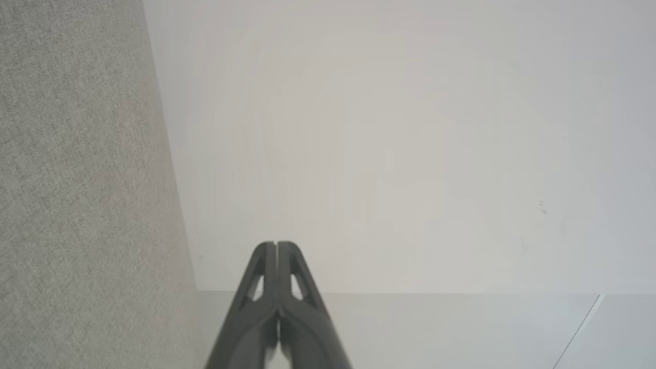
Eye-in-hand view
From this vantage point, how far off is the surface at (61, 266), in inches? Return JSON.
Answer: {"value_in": 7.2}
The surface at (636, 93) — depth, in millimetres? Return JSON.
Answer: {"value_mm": 532}
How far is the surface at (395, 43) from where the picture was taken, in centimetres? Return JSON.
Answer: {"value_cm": 48.5}
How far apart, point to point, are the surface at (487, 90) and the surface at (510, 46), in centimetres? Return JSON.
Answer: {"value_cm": 5.7}
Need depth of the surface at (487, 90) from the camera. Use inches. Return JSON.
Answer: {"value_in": 20.3}
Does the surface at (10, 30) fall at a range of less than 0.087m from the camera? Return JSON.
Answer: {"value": false}
